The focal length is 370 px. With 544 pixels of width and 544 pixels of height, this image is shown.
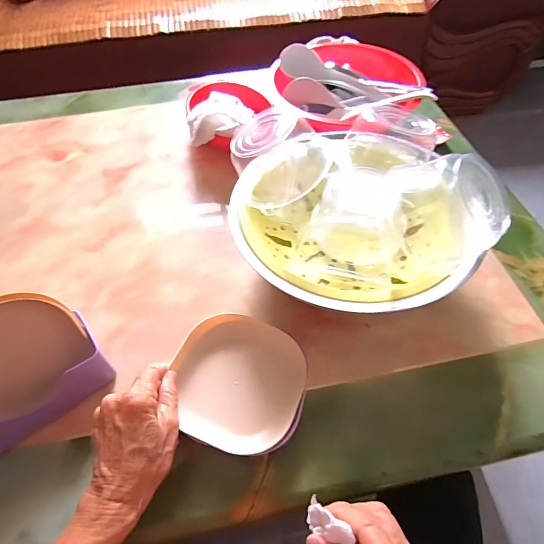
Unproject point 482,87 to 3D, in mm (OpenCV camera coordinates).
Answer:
(797, -699, 1413)

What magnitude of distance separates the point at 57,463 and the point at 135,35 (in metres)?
1.14

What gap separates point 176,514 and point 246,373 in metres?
0.14

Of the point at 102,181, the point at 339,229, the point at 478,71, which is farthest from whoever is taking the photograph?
the point at 478,71

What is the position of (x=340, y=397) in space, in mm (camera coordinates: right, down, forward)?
(71, 130, 387)

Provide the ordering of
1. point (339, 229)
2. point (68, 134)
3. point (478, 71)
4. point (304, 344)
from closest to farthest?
1. point (304, 344)
2. point (339, 229)
3. point (68, 134)
4. point (478, 71)

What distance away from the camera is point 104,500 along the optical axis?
27.5 cm

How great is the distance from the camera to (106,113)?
2.339 ft

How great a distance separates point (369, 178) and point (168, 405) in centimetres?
32.6

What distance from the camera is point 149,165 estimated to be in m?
0.61

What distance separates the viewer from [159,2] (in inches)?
45.92

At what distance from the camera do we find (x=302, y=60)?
64.2 cm

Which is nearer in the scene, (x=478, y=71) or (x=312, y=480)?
(x=312, y=480)

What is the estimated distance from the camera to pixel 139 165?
61.6 centimetres

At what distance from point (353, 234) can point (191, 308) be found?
0.22 m

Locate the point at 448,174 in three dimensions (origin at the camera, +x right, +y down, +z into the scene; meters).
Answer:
(0.186, -0.103, 0.393)

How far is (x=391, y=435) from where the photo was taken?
362 mm

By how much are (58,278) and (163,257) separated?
137mm

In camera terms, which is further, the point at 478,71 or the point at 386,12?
the point at 478,71

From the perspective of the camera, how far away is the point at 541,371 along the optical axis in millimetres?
399

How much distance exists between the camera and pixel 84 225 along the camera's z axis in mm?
541

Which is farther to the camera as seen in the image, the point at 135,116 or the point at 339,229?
the point at 135,116

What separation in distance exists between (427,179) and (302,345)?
22.8 centimetres
